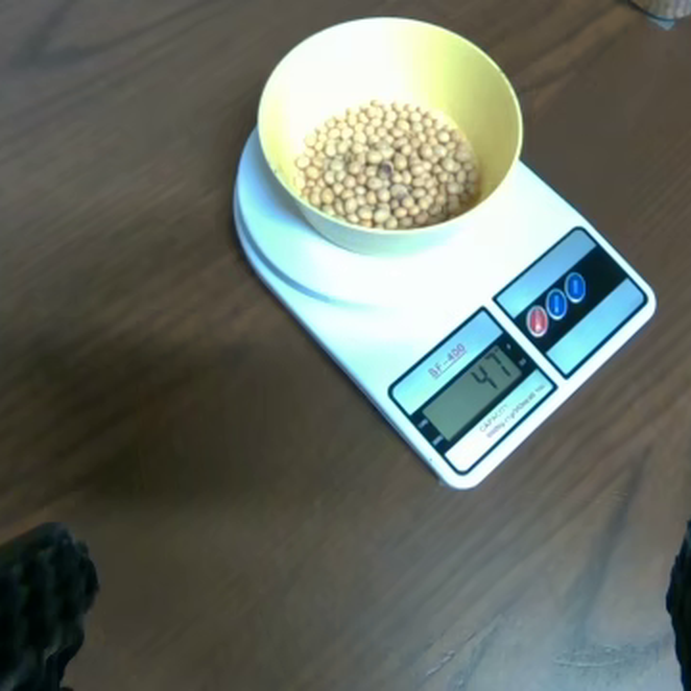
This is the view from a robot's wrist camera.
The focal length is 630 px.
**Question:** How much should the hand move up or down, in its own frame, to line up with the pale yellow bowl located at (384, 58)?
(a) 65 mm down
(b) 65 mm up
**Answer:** (b)

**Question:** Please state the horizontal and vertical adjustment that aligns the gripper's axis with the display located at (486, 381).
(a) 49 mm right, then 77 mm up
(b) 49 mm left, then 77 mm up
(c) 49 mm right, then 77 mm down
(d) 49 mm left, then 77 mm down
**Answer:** (c)

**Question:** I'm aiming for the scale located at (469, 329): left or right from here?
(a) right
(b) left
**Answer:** (a)

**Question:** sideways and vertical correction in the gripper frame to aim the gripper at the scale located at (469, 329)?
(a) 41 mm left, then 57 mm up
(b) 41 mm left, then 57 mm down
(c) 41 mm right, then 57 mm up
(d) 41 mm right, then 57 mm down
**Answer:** (d)

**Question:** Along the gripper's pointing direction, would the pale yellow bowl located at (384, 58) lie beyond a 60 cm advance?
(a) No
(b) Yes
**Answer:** (a)

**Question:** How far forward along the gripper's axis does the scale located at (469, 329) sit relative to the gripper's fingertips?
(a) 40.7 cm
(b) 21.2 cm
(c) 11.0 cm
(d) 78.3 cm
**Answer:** (b)

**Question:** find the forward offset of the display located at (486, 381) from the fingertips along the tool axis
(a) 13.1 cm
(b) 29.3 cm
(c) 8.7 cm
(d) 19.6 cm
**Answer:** (d)

